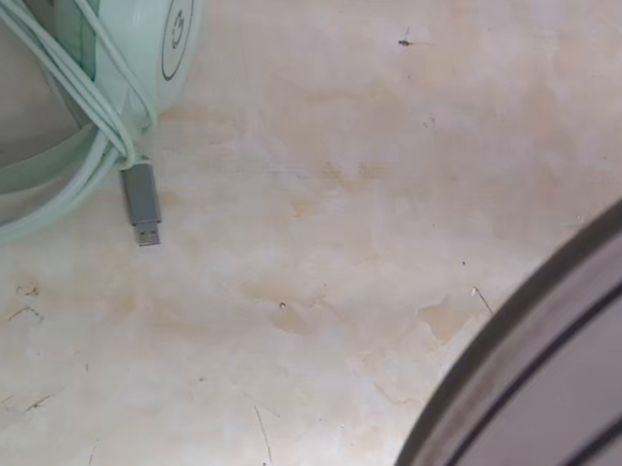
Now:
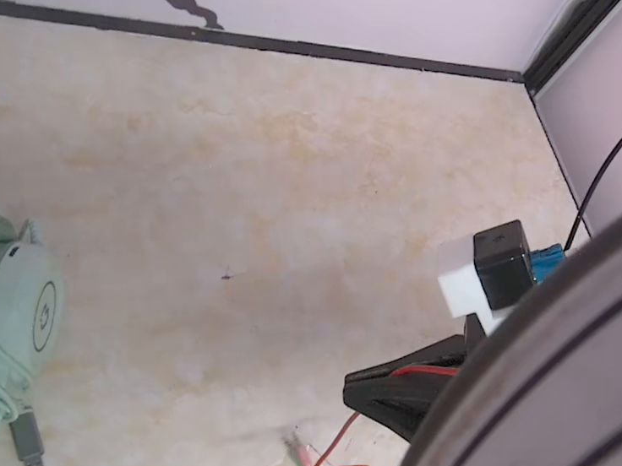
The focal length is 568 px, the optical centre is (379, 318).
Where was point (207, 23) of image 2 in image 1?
out of view
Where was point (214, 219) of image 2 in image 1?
out of view
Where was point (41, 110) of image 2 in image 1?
out of view
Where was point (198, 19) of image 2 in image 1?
out of view
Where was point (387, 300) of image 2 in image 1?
[599, 123]
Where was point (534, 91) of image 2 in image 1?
out of view
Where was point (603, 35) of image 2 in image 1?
out of view
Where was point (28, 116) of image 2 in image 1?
out of view
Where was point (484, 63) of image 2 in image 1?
out of view
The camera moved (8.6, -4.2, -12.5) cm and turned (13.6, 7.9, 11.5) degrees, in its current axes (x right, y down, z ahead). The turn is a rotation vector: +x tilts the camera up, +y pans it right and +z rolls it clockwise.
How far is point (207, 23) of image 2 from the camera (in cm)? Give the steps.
In image 1: out of view, so can't triangulate
Depth by eye ≈ 71.0 cm
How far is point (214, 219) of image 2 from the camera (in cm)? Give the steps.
In image 1: out of view, so can't triangulate
Depth by eye ≈ 59.3 cm
